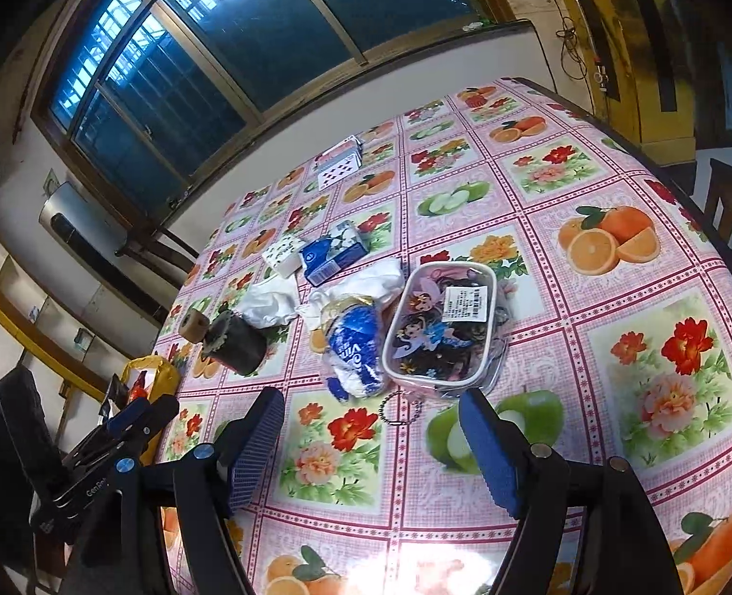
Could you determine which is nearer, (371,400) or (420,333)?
(420,333)

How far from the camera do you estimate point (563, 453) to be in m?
0.120

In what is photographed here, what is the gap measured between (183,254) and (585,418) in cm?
192.4

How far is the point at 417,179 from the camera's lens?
0.380 m

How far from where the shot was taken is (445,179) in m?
0.347

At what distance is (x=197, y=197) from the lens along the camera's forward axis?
1555 mm

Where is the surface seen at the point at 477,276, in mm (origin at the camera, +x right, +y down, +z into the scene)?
(79, -15, 201)

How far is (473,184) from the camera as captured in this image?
31.0 centimetres

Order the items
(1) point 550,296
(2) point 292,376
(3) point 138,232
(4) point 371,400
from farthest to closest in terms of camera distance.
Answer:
1. (3) point 138,232
2. (2) point 292,376
3. (4) point 371,400
4. (1) point 550,296

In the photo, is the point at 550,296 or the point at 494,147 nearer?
the point at 550,296

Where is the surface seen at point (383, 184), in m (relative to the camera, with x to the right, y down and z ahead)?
(0.025, -0.166, 0.417)

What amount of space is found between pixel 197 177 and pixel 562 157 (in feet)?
6.316

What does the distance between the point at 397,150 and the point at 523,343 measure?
42.5 centimetres

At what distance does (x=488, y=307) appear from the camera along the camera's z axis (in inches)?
7.17

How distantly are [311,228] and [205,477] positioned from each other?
418 mm

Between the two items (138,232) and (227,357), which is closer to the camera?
(227,357)

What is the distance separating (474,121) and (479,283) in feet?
1.218

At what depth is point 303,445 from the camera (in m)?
0.218

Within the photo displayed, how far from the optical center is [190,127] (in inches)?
53.83

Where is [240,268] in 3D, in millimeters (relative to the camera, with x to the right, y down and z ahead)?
(-233, -55, 518)

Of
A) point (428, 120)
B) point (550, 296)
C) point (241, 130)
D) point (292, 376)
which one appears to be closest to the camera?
point (550, 296)

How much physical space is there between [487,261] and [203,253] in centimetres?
67.8

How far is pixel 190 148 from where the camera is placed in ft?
4.786
